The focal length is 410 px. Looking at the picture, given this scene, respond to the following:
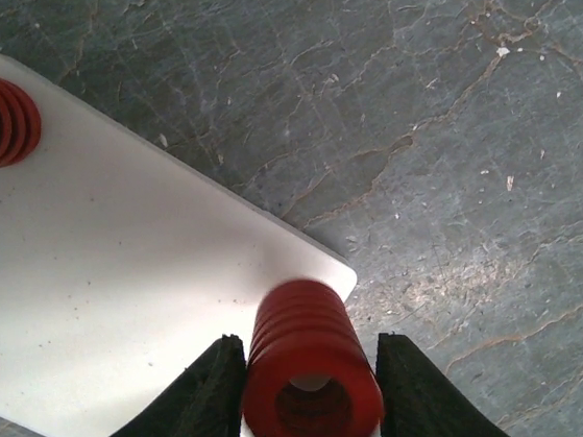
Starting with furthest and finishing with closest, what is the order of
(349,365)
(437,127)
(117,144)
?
(437,127) > (117,144) > (349,365)

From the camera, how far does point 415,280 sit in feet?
0.597

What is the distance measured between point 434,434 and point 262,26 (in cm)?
15.3

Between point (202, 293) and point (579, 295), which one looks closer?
point (202, 293)

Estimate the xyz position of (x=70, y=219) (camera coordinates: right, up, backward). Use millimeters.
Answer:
(-80, -1, -155)

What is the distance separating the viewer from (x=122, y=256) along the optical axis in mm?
158

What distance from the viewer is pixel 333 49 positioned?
0.546 feet

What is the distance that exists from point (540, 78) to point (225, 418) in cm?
18.0

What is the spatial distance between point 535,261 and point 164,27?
0.186m

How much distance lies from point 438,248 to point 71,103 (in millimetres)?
155

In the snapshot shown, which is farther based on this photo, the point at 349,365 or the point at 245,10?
the point at 245,10

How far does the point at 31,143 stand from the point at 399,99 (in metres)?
0.136

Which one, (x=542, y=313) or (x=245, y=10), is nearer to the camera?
(x=245, y=10)

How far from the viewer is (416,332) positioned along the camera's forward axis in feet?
0.609

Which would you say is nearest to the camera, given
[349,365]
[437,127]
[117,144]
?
[349,365]

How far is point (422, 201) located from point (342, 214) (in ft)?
0.116

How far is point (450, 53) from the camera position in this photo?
16.9 centimetres

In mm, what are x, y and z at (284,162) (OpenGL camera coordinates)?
(-2, 22, -172)

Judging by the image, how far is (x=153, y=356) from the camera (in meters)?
0.164

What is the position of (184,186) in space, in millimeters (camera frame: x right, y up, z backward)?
(-39, 11, -156)

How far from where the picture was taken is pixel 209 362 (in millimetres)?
82

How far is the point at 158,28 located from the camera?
6.39 inches

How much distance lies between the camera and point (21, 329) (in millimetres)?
160
